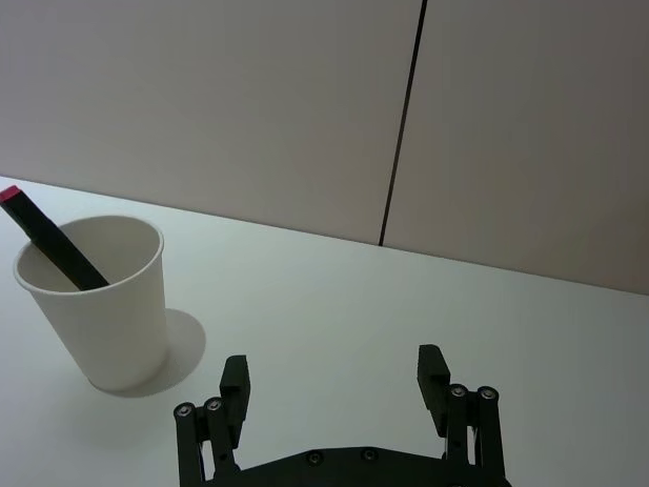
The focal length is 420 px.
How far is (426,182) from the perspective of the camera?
43.3 centimetres

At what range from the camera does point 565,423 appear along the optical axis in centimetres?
32.6

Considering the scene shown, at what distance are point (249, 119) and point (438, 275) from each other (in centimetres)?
26.4

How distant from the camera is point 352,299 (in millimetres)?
419

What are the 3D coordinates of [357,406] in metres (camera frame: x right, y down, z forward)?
(0.026, 0.128, 0.325)

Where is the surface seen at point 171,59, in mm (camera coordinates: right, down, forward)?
(-155, -187, 417)

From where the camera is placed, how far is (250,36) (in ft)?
1.271

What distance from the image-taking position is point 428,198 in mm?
444

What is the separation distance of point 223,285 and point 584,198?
0.368 metres

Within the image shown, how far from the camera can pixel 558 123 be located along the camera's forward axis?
369 mm

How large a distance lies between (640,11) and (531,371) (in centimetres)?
29.8

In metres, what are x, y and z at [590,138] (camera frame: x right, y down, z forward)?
(0.239, -0.095, 0.369)

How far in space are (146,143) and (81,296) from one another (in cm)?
29.1

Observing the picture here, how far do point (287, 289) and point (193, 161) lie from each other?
0.195 metres

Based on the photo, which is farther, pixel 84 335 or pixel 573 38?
pixel 573 38

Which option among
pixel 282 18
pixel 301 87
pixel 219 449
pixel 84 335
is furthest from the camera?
pixel 301 87

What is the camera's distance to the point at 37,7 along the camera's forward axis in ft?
1.357

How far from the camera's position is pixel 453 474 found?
0.343ft

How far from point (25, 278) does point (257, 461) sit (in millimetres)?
194

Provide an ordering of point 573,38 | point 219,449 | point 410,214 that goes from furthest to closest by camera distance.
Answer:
point 410,214
point 573,38
point 219,449

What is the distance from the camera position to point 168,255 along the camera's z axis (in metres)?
0.452

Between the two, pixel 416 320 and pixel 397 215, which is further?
pixel 397 215
